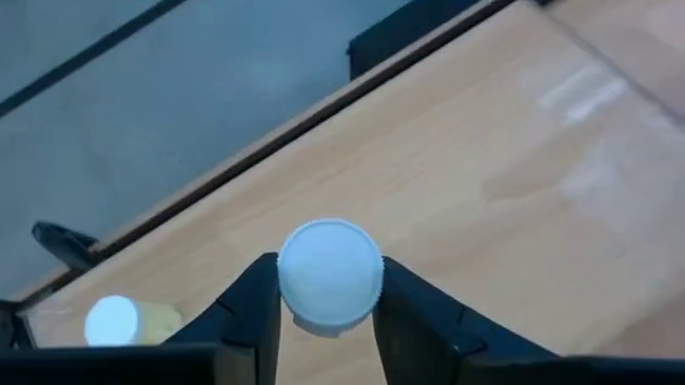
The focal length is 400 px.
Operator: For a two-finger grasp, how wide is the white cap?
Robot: 2.5 cm.
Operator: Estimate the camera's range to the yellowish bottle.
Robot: 18.3 cm.
